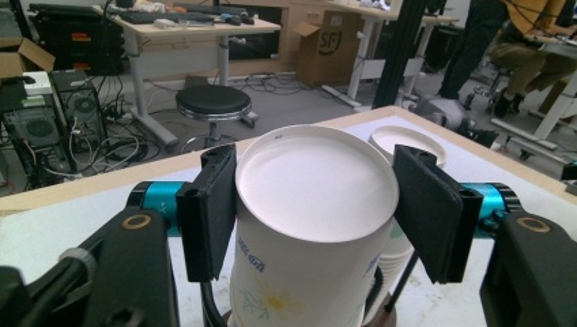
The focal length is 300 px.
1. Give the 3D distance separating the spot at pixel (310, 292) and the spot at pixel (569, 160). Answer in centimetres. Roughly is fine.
287 cm
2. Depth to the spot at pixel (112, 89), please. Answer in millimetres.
2199 mm
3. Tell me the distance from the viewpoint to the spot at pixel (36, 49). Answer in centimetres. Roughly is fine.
203 cm
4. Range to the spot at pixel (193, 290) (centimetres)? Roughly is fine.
31 cm
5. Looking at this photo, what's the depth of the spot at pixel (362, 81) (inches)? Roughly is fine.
108 in
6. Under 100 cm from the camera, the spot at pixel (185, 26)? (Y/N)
N
